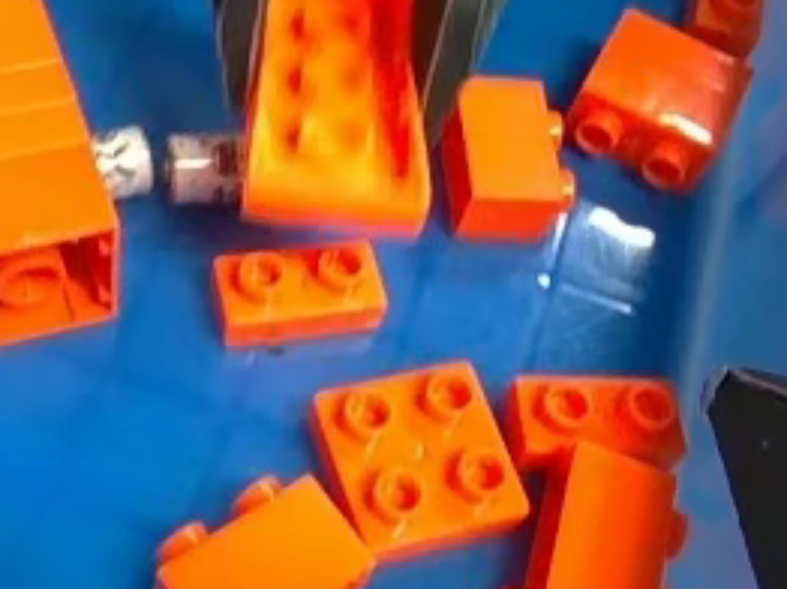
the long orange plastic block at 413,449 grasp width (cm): 3
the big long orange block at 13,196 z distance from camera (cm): 18
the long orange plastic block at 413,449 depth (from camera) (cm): 18
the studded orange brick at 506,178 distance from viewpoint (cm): 21
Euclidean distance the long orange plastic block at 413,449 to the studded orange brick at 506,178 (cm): 5
